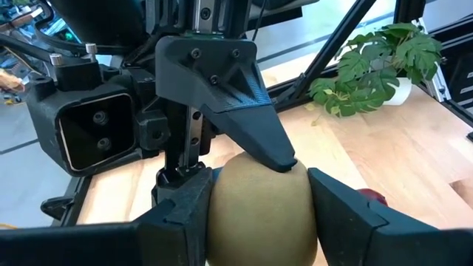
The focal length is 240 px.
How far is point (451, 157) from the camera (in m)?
0.346
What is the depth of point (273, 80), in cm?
59.0
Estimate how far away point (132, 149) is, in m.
0.163
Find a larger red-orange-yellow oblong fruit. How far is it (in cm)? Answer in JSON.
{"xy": [261, 233], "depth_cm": 8.2}
